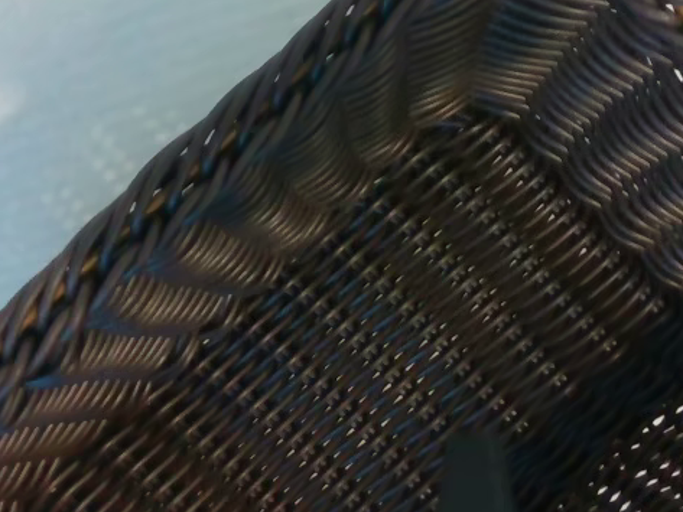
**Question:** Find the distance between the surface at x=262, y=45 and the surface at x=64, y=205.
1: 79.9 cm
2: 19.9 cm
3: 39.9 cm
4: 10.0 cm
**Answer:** 4

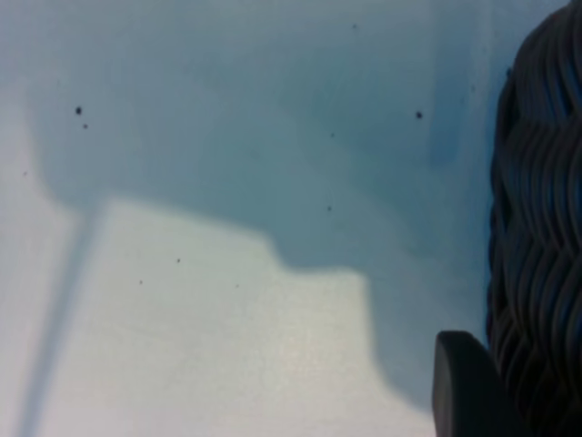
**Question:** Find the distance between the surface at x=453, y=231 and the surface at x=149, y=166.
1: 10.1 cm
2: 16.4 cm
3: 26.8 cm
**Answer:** 1

